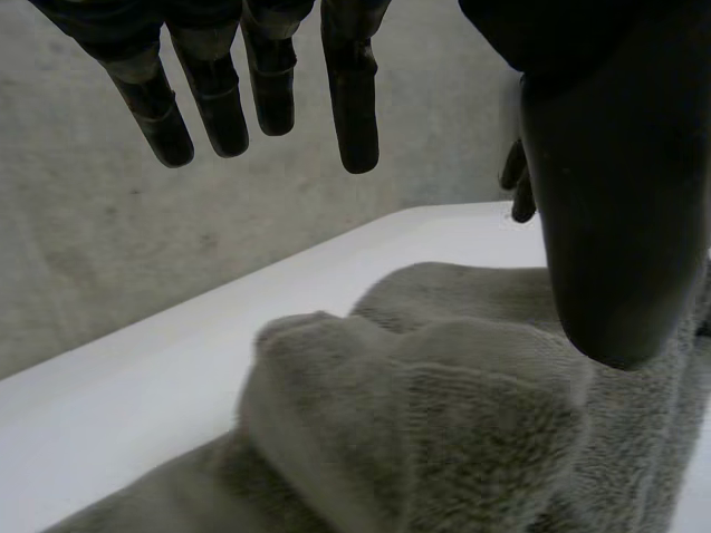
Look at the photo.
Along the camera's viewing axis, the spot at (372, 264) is 577mm out.
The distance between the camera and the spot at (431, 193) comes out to 1020mm.
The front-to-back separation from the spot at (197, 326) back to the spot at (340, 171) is 309mm.
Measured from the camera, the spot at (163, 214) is 619mm away.
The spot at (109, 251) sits 575mm from the camera.
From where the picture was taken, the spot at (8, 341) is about 506mm away.
